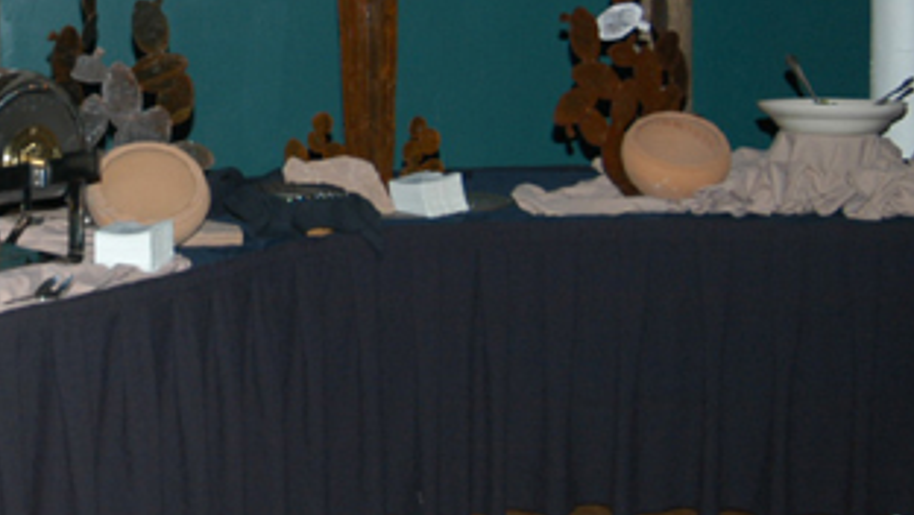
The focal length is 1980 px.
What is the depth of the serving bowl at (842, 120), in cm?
515.0
